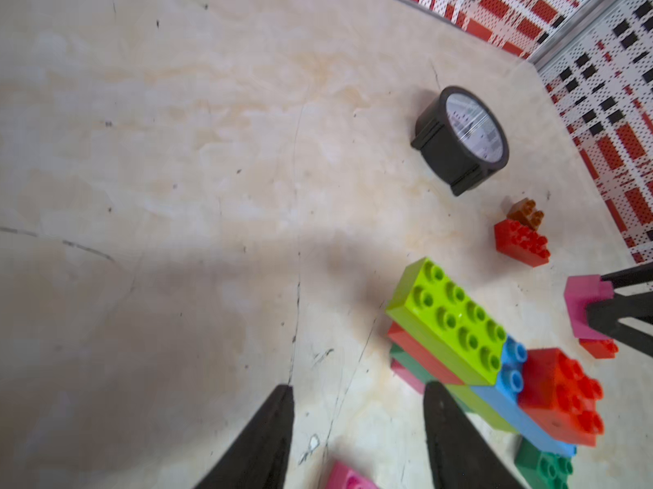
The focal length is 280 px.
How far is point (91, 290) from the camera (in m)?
0.140
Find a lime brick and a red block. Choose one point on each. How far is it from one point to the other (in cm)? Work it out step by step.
Lime brick: pixel (433, 309), depth ~ 13.9 cm
Red block: pixel (558, 396), depth ~ 13.6 cm
Difference in the image plane ~ 7.3 cm
Depth difference = 13.9 - 13.6 = 0.3 cm
Distance = sqrt(difference in the image plane**2 + depth difference**2) = sqrt(7.3**2 + 0.3**2) = 7.3 cm
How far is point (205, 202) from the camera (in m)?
0.181
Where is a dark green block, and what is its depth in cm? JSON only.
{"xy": [545, 469], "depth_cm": 20.9}
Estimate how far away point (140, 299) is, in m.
0.148
